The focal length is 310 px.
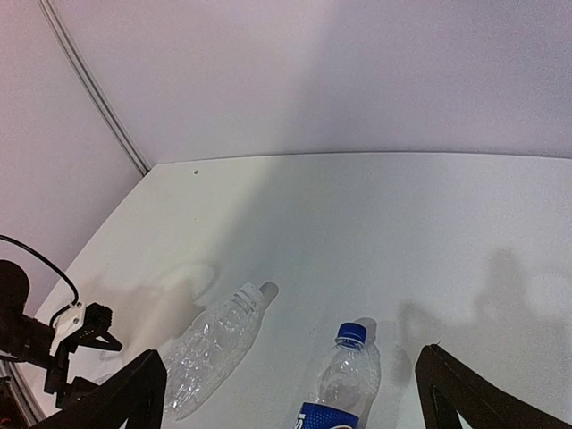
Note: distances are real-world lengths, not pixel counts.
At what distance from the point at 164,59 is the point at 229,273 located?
0.484 m

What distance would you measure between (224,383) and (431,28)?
0.557 meters

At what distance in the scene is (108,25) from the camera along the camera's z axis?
0.546 metres

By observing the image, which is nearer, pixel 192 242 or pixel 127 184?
pixel 192 242

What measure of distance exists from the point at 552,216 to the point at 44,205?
1074 millimetres

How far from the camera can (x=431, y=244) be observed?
373 mm

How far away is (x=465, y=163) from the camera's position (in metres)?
0.454

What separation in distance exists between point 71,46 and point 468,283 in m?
1.039

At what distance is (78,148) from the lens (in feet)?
2.351

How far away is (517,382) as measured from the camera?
0.692 ft

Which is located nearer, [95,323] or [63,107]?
[95,323]

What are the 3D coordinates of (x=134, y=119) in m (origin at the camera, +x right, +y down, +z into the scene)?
(-0.434, -0.267, 0.765)

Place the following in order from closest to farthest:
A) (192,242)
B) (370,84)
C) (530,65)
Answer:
(530,65), (370,84), (192,242)

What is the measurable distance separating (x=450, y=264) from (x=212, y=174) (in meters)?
0.548

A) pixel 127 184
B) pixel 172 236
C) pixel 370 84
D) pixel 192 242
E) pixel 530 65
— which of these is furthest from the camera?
pixel 127 184

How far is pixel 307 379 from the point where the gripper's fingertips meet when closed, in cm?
24.6

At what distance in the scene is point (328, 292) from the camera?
37.7cm

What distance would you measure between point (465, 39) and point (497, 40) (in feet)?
0.166

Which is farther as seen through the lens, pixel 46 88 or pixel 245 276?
pixel 46 88

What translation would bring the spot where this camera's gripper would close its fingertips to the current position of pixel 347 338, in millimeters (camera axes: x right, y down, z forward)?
(59, 73, 193)

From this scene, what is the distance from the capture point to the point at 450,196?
0.417m

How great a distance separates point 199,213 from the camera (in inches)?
23.81

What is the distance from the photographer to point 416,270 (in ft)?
1.161

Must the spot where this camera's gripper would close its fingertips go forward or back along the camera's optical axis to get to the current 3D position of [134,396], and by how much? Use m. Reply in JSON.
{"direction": "back", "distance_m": 0.022}

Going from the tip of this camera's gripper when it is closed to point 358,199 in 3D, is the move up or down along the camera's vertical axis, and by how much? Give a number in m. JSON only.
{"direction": "up", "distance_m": 0.075}

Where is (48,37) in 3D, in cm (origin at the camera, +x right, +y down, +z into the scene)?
(-66.4, -48.8, 56.6)

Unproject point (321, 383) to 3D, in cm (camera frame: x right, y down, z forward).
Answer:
(3.7, 18.3, 29.3)
